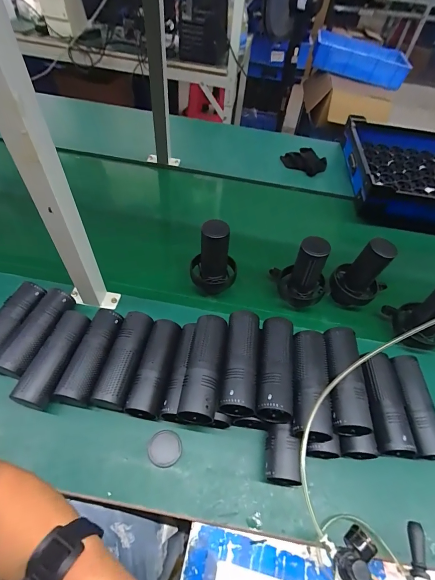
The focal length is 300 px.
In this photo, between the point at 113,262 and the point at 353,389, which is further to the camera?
the point at 113,262

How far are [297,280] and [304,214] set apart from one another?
100.8 centimetres

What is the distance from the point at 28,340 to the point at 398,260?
1.013 m

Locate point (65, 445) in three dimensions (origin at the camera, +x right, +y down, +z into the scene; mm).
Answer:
(-241, 246, 480)

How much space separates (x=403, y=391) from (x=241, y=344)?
29.3cm

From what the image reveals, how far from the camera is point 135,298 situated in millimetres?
649

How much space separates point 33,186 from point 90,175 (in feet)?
2.381

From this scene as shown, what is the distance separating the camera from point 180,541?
0.534m

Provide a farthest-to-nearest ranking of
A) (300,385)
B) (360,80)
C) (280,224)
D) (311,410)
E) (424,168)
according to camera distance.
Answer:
(360,80), (280,224), (424,168), (300,385), (311,410)

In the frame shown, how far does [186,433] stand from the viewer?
1.612 feet

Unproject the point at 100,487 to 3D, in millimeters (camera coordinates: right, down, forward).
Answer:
(-172, 289, 444)

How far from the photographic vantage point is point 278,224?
5.235 feet

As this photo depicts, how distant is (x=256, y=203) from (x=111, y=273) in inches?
37.34

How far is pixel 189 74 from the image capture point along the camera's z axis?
158.0 centimetres

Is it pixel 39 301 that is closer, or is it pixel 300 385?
pixel 300 385

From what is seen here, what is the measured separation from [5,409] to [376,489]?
62.0 centimetres

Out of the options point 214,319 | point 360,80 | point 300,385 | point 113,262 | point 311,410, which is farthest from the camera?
point 360,80

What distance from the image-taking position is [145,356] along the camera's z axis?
0.520 metres

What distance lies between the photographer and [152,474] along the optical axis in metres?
0.453

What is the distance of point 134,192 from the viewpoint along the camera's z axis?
42.81 inches

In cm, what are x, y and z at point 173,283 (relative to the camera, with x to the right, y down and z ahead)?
(-11.6, -1.8, 79.0)

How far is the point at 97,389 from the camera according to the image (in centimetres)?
47.5

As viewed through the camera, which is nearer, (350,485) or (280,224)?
(350,485)
